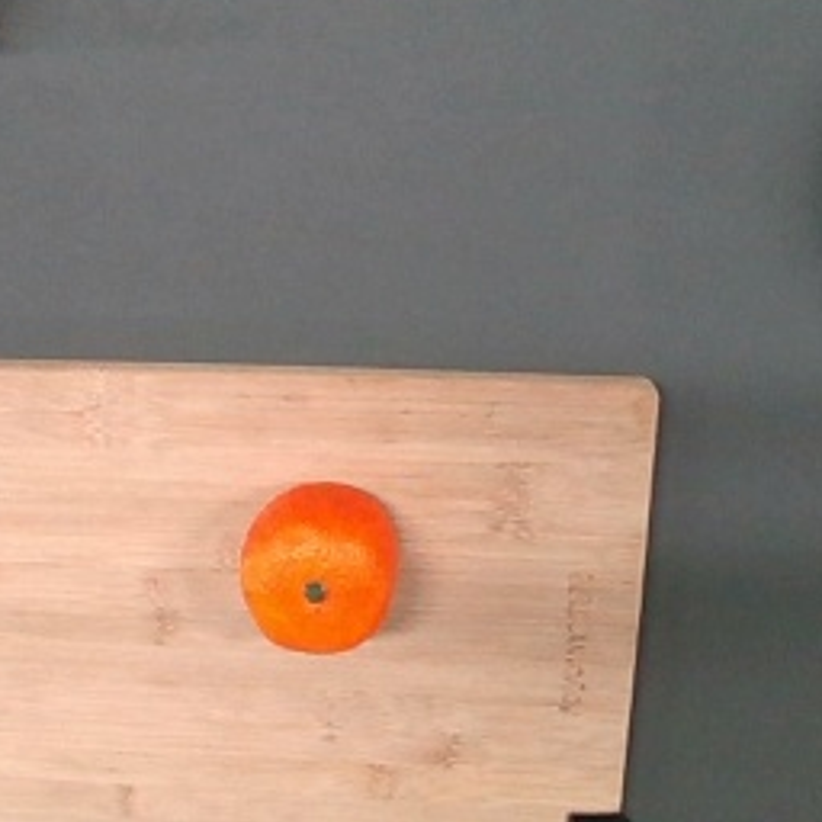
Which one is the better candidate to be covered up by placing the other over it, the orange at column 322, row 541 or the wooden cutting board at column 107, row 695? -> The orange.
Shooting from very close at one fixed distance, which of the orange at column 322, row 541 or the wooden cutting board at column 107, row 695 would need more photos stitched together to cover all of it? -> The wooden cutting board.
